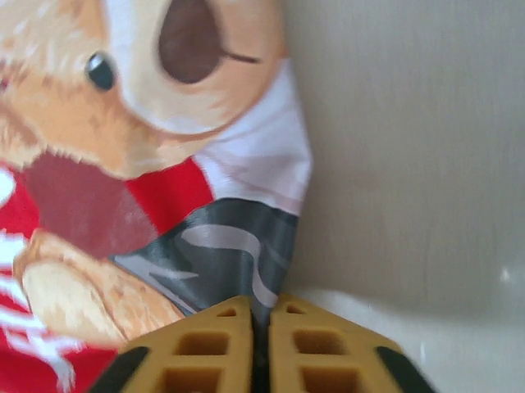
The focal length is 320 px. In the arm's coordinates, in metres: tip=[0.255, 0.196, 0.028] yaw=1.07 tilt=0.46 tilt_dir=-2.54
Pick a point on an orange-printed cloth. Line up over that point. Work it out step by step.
Orange-printed cloth: at (156, 160)
Where the gripper would land: (283, 282)
Offset right in the picture ≈ -0.033 m
Offset up in the picture ≈ 0.042 m
Picture right, in the arm's axes = (cos(yaw), sin(yaw)) = (cos(1.07), sin(1.07)) = (0.480, 0.877)
Picture up, in the arm's axes = (-sin(yaw), cos(yaw)) = (-0.877, 0.480)
Move = offset right × picture right + offset up × picture up = -0.033 × (0.480, 0.877) + 0.042 × (-0.877, 0.480) = (-0.053, -0.009) m
Goal = tip + move = (0.255, 0.196) + (-0.053, -0.009) = (0.202, 0.187) m
Length of the move = √((-0.053)² + (-0.009)²) = 0.054 m
Lined up already (within 0.02 m)? 0.054 ≥ 0.02, so no
